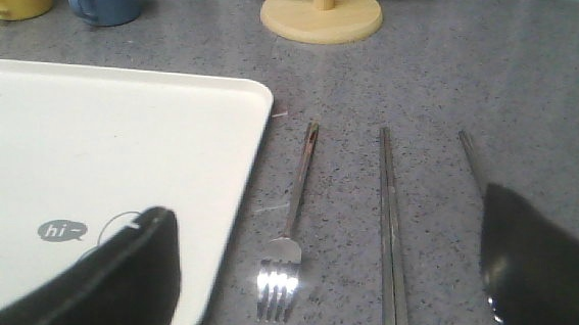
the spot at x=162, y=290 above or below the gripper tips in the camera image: below
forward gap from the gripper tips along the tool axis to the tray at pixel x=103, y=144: 26.7 centimetres
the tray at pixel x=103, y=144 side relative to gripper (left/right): left
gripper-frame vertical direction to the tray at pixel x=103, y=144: down
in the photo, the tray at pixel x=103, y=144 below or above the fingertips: above
